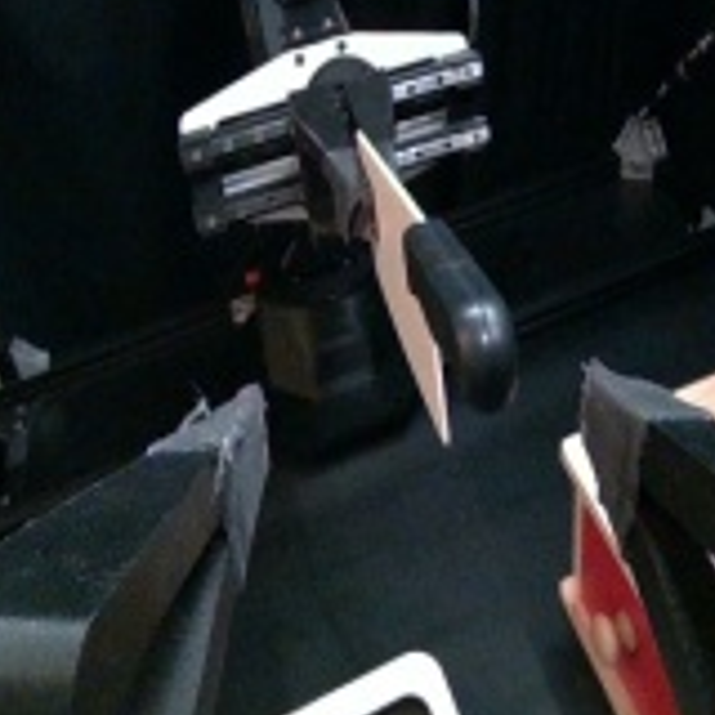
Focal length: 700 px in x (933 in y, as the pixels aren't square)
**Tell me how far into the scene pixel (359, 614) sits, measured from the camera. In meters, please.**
around 0.536 meters

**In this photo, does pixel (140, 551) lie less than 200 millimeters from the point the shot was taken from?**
yep

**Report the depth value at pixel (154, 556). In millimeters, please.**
around 90 millimeters

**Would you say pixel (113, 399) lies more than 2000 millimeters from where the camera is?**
nope

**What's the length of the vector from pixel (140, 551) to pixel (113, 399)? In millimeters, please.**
around 722 millimeters

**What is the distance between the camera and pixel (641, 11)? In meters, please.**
around 0.824 meters

